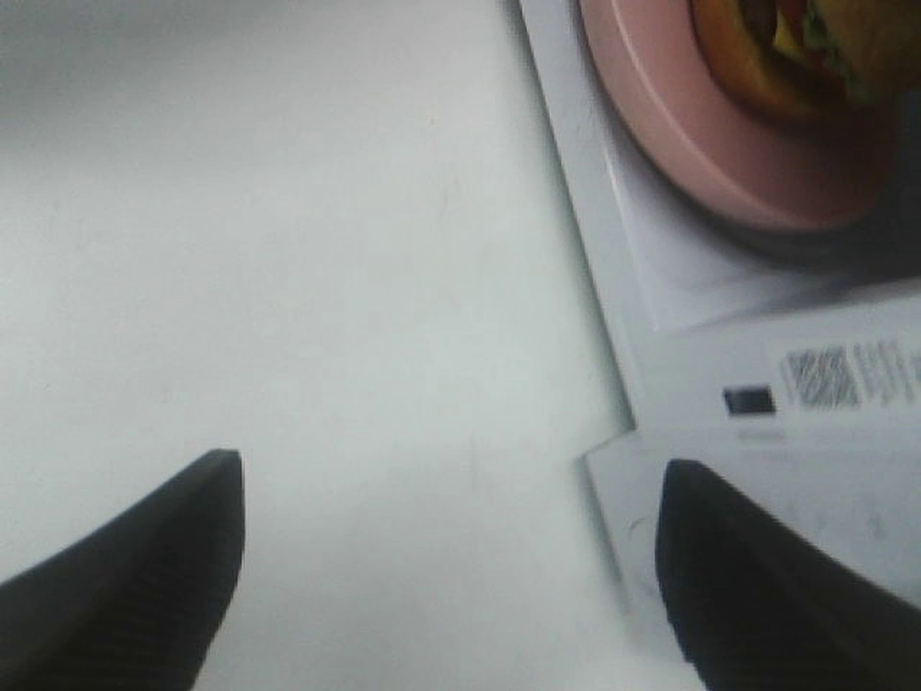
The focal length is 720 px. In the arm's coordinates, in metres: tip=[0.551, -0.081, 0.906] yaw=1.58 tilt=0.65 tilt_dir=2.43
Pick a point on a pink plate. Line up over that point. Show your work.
Pink plate: pixel (772, 179)
Spot straight below the gripper: (246, 445)
Error right in the image ≈ 0.212 m
Error up in the image ≈ 0.116 m
Image right, in the arm's axes = (cos(yaw), sin(yaw)) = (cos(1.58), sin(1.58)) = (-0.009, 1.000)
Image up, in the arm's axes = (-sin(yaw), cos(yaw)) = (-1.000, -0.009)
Move = error right × image right + error up × image up = 0.212 × (-0.009, 1.000) + 0.116 × (-1.000, -0.009) = (-0.118, 0.211) m
Target = tip + move = (0.551, -0.081) + (-0.118, 0.211) = (0.433, 0.130) m
Distance to move = √((-0.118)² + 0.211²) = 0.242 m
Lined up before moving (within 0.02 m)? 0.242 ≥ 0.02, so no
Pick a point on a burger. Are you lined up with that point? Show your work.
Burger: pixel (800, 61)
Spot straight below the gripper: (246, 445)
Error right in the image ≈ 0.215 m
Error up in the image ≈ 0.165 m
Image right, in the arm's axes = (cos(yaw), sin(yaw)) = (cos(1.58), sin(1.58)) = (-0.009, 1.000)
Image up, in the arm's axes = (-sin(yaw), cos(yaw)) = (-1.000, -0.009)
Move = error right × image right + error up × image up = 0.215 × (-0.009, 1.000) + 0.165 × (-1.000, -0.009) = (-0.167, 0.214) m
Target = tip + move = (0.551, -0.081) + (-0.167, 0.214) = (0.384, 0.133) m
Distance to move = √((-0.167)² + 0.214²) = 0.271 m
Lined up (within 0.02 m)? 0.271 ≥ 0.02, so no
